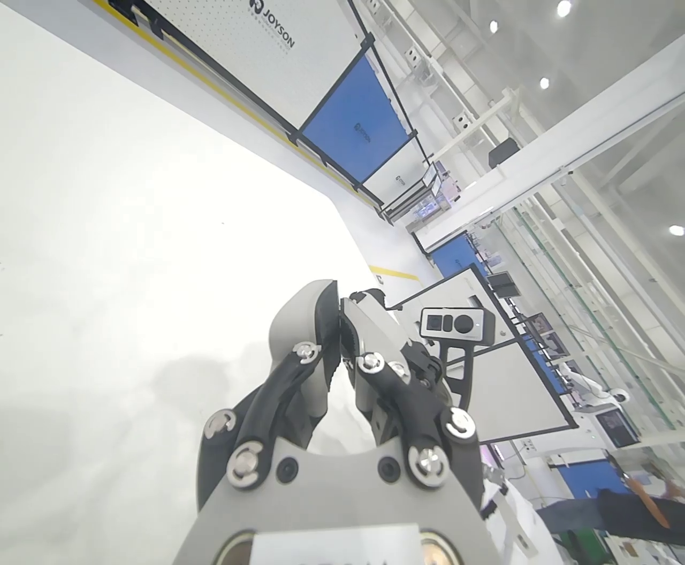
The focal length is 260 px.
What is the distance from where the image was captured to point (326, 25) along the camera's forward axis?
1629 millimetres

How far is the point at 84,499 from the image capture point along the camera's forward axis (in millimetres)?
130

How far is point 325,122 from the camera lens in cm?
231.5

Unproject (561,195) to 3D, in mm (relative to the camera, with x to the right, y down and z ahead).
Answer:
(3086, -1404, 3264)

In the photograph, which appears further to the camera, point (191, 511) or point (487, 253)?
point (487, 253)

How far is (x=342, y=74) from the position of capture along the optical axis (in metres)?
1.966

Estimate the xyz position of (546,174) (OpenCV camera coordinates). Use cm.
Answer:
(210.0, -123.0, 238.4)

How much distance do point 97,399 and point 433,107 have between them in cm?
495.7

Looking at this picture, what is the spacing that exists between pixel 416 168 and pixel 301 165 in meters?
1.915

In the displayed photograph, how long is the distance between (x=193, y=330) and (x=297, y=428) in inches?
7.42

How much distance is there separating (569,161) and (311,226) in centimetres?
300.6

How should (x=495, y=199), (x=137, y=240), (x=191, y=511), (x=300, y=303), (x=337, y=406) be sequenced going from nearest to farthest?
(x=300, y=303) < (x=191, y=511) < (x=137, y=240) < (x=337, y=406) < (x=495, y=199)

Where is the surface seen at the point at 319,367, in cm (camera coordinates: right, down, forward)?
(-0.6, 2.7, 9.4)

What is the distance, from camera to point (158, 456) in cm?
16.7

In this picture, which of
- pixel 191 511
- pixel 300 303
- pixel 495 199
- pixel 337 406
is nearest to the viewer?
pixel 300 303

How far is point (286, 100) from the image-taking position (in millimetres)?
2011

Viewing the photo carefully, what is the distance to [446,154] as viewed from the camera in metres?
3.788

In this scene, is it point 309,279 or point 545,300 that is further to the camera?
point 545,300

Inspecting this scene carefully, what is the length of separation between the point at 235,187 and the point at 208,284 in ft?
0.643

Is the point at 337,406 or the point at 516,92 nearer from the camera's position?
the point at 337,406

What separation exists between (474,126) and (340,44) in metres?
2.641

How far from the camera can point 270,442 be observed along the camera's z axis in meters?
0.065

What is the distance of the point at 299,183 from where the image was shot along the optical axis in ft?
1.908
